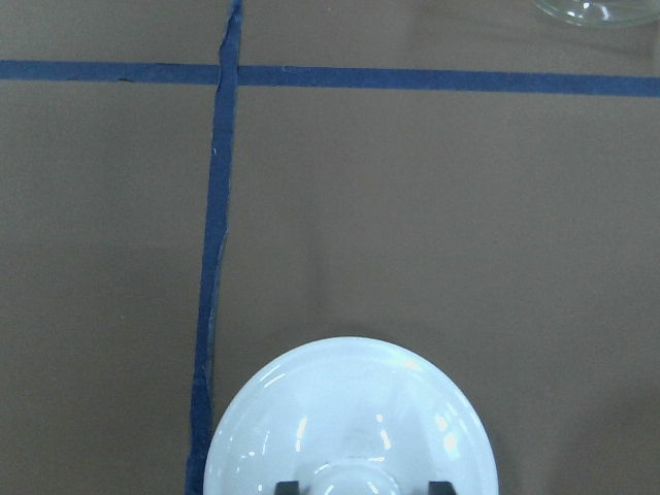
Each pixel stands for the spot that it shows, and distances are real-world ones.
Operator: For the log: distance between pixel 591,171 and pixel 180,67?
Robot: 18.9 centimetres.
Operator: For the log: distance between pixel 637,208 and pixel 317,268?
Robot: 14.1 centimetres.
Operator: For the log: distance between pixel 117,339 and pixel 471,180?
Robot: 16.5 centimetres.
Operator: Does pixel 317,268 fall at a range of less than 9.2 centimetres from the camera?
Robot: No.
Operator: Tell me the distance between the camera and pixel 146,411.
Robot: 19.5 centimetres.
